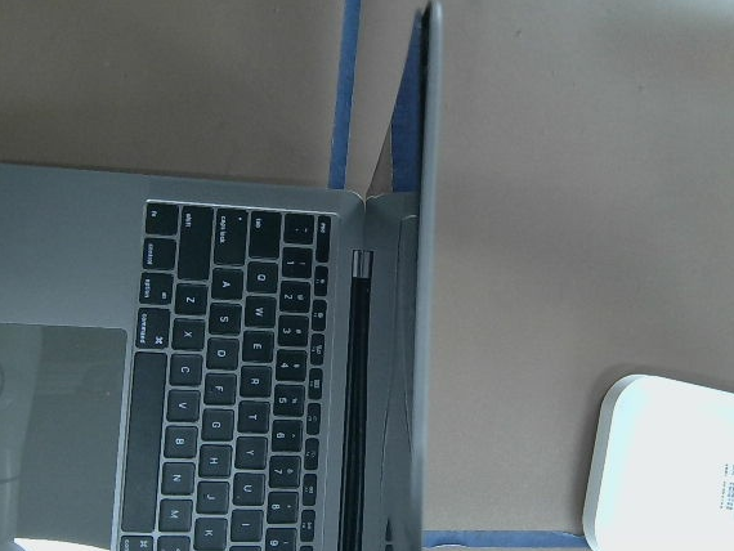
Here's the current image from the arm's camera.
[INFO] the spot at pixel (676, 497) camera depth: 0.37 m
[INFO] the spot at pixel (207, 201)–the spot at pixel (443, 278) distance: 0.15 m
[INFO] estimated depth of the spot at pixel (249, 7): 0.36 m
